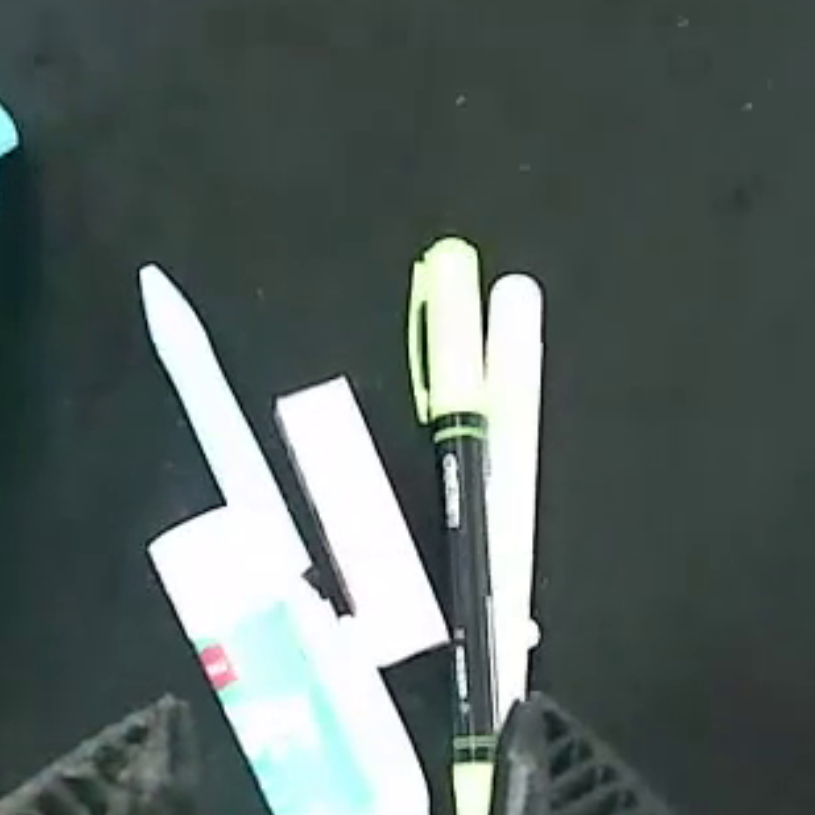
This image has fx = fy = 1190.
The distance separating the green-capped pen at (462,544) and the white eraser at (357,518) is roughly 0.9 inches.
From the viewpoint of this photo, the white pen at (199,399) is 10.6 inches away.
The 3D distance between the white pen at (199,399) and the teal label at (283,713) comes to 2.9 inches.
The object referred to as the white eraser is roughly 2.5 inches long.
